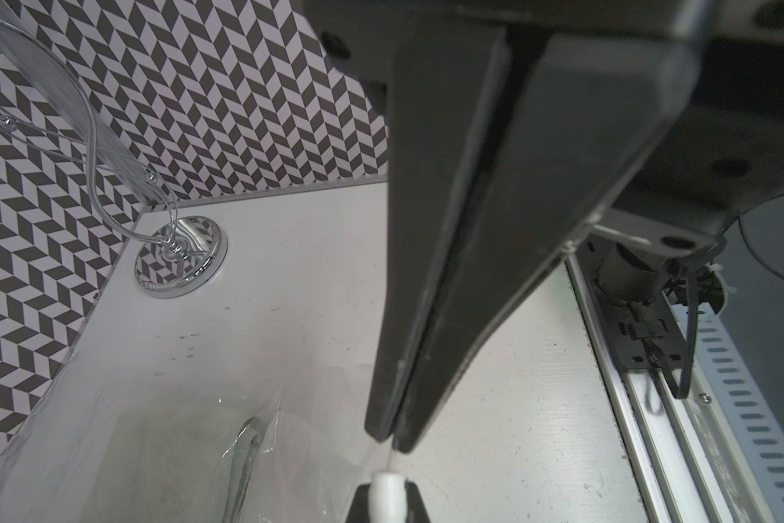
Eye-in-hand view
<question>Give me the fingertip distance to the small white slider seen at column 388, row 501.
(a) 44 mm (b) 23 mm</question>
<answer>(b) 23 mm</answer>
